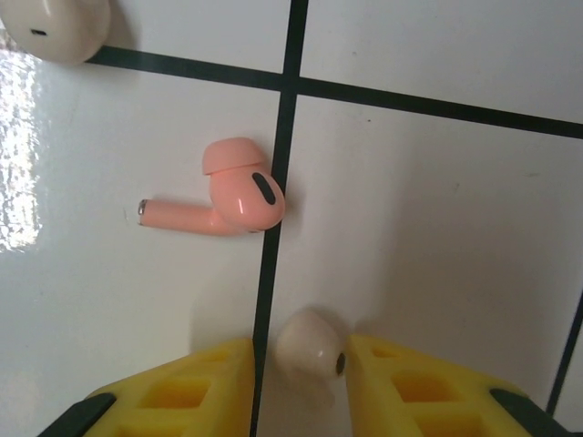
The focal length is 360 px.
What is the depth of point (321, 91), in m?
0.084
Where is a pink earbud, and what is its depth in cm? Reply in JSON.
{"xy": [246, 195], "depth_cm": 7.4}
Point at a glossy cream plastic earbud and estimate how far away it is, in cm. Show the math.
Position in the image: (311, 359)
Edge pixels: (280, 332), (339, 376)
Size in pixels = sqrt((339 - 280)^2 + (376 - 332)^2) = 74 px
Actual size: about 2.1 cm
Distance = focal length * actual size / size in pixels = 360 * 2.1 / 74 = 10.2 cm
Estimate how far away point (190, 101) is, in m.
0.080
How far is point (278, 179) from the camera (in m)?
0.087
